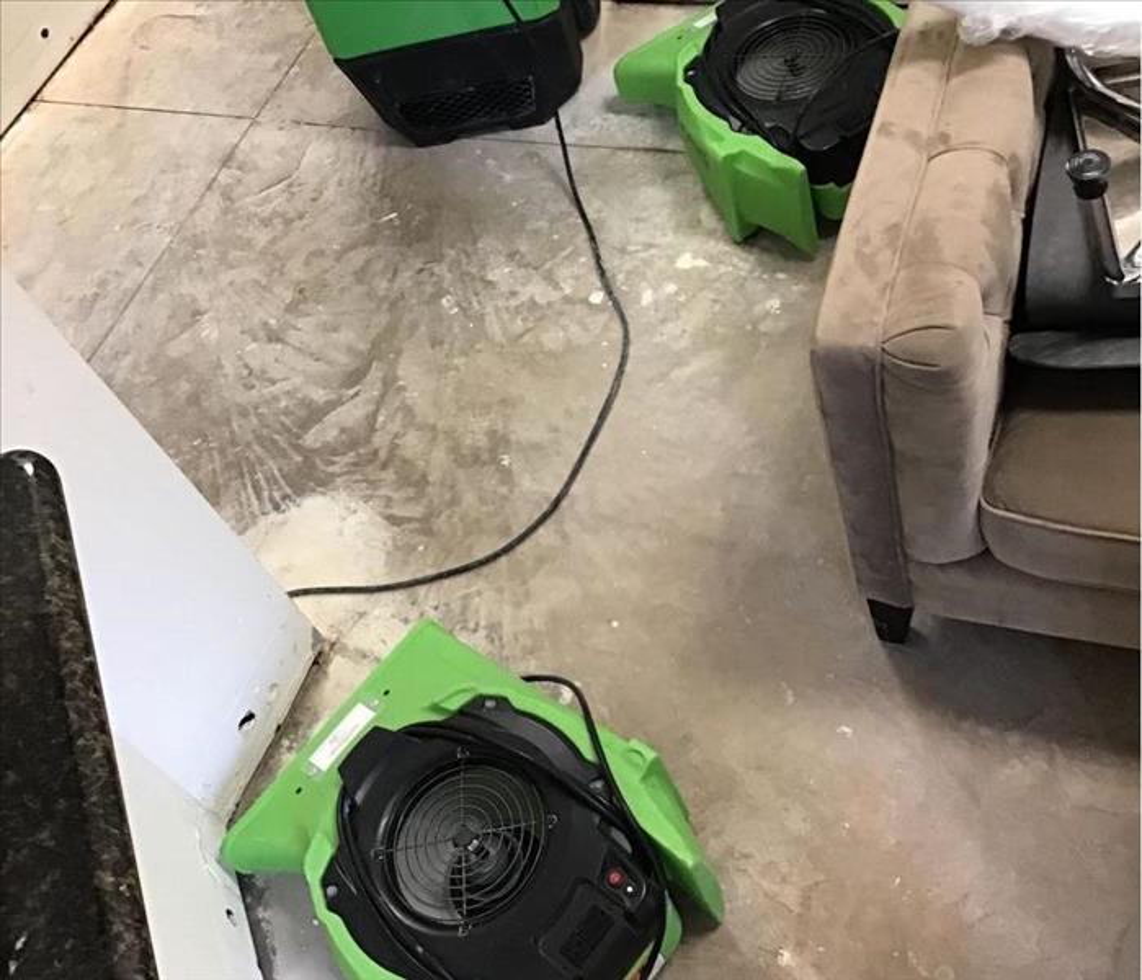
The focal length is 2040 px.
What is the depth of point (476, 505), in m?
2.75
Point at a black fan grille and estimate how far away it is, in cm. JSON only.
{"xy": [466, 843], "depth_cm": 222.2}
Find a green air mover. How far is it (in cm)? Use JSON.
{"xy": [477, 828], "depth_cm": 223.0}
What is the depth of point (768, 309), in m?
2.85
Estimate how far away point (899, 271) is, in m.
2.06
